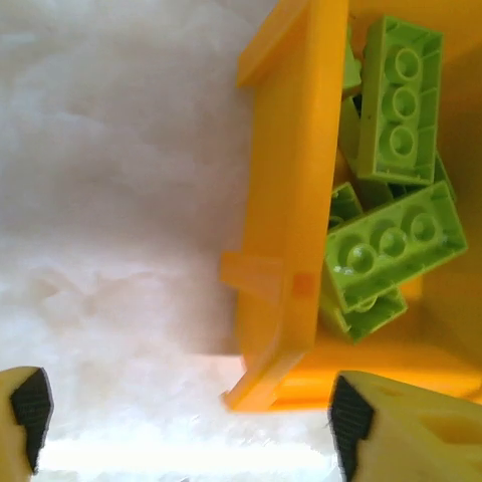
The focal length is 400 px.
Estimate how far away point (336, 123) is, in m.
0.11
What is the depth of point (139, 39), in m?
0.18
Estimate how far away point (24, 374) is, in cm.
8.5
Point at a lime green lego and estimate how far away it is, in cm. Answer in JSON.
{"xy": [404, 52], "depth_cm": 16.1}
